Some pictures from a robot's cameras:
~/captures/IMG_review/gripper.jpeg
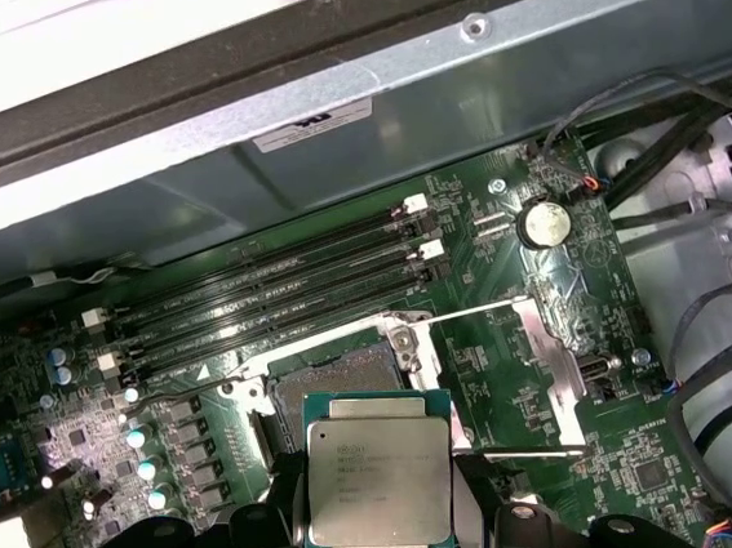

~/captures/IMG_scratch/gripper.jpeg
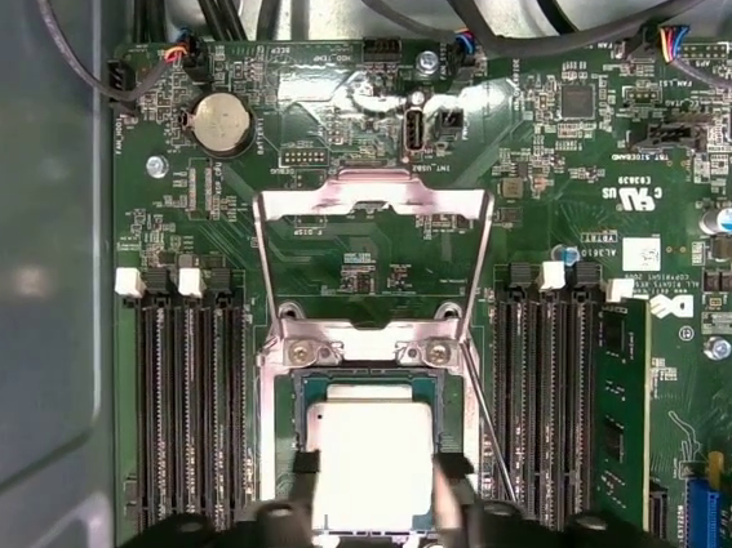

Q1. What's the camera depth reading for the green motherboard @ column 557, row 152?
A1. 178 millimeters

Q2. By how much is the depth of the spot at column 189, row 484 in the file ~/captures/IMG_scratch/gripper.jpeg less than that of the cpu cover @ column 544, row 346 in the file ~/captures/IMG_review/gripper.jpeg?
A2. 57 millimeters

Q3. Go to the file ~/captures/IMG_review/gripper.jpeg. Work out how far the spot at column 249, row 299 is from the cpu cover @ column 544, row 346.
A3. 135 millimeters

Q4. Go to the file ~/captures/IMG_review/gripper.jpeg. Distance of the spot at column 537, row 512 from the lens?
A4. 107 millimeters

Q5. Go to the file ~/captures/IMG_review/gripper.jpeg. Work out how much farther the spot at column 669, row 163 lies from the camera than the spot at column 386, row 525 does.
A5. 101 millimeters

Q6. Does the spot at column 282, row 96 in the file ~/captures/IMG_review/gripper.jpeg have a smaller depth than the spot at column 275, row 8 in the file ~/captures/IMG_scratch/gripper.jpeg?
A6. Yes

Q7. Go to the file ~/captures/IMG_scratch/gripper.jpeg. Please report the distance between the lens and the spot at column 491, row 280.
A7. 178 millimeters

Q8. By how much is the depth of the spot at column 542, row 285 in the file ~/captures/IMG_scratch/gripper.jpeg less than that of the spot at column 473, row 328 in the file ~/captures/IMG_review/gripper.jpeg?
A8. 74 millimeters

